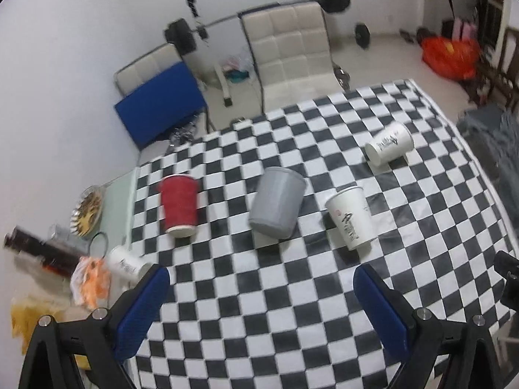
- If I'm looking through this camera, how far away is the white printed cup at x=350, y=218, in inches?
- In this image, the depth of the white printed cup at x=350, y=218 is roughly 13.0 in.
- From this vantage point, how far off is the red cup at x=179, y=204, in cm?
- From where the picture was taken, the red cup at x=179, y=204 is about 42.4 cm away.
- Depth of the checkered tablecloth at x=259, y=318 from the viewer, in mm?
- From the viewpoint of this photo, the checkered tablecloth at x=259, y=318 is 351 mm away.
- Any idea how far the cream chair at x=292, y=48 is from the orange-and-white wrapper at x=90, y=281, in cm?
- The straight-line distance between the cream chair at x=292, y=48 and the orange-and-white wrapper at x=90, y=281 is 123.8 cm.
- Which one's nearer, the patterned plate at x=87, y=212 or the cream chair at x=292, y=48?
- In this photo, of the patterned plate at x=87, y=212 and the cream chair at x=292, y=48, the one closer to the camera is the patterned plate.
